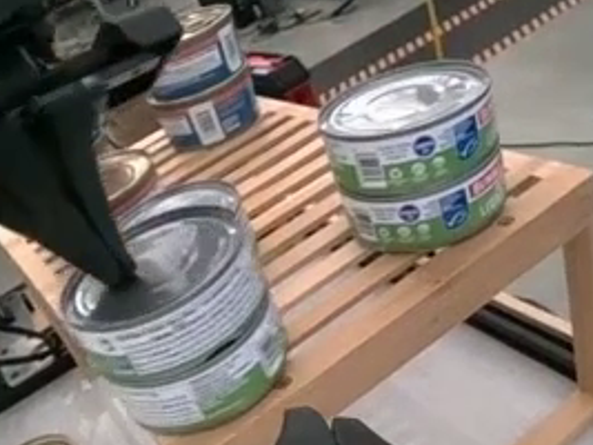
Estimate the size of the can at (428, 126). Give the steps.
Real size ≈ 7.9 cm
Endpoints: (328, 152), (492, 111)
Size in the image = √((492 − 328)² + (152 − 111)²) = 169 px
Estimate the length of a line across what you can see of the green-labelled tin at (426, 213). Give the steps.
Real size ≈ 7.6 cm
Endpoints: (356, 231), (505, 194)
Size in the image = √((505 − 356)² + (231 − 194)²) = 154 px
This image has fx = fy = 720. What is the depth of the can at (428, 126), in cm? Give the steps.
Distance = focal length × real size / size in the image = 720 × 7.9 / 169 = 33.7 cm
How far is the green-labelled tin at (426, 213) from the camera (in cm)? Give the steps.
Distance = focal length × real size / size in the image = 720 × 7.6 / 154 = 35.5 cm
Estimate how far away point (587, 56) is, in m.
2.827
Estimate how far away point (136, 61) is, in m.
0.336
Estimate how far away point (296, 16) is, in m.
4.489
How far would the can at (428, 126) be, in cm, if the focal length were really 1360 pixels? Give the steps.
Distance = focal length × real size / size in the image = 1360 × 7.9 / 169 = 63.6 cm
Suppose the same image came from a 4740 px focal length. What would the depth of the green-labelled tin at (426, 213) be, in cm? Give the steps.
Distance = focal length × real size / size in the image = 4740 × 7.6 / 154 = 233.9 cm
